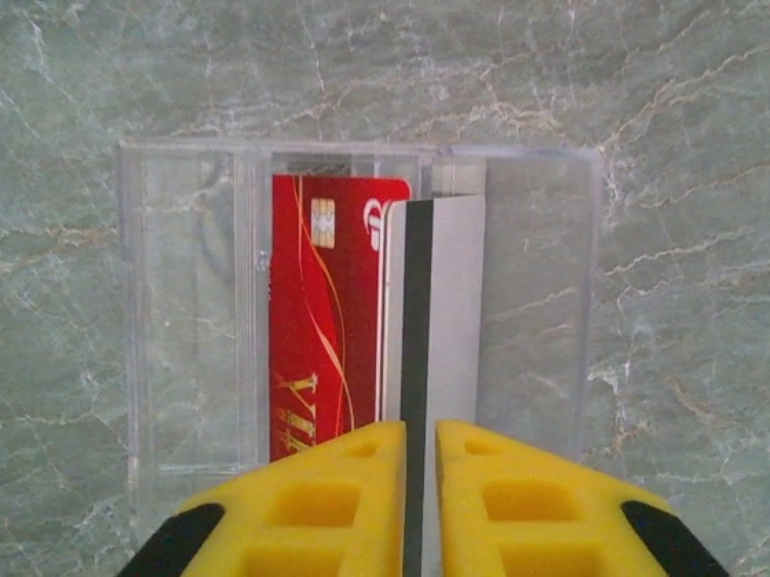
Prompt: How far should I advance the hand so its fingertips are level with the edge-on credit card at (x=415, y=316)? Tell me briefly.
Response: 1.3 inches from the fingertips.

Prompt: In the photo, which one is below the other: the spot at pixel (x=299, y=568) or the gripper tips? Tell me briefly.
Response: In the photo, the spot at pixel (x=299, y=568) is below the gripper tips.

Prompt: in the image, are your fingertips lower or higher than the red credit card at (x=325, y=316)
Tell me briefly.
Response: The fingertips are lower in the image.

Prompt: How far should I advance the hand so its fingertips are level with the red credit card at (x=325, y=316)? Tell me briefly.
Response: 1.5 inches from the fingertips.

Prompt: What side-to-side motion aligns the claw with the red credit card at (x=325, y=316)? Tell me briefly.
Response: 0.9 inches to the left, approximately.

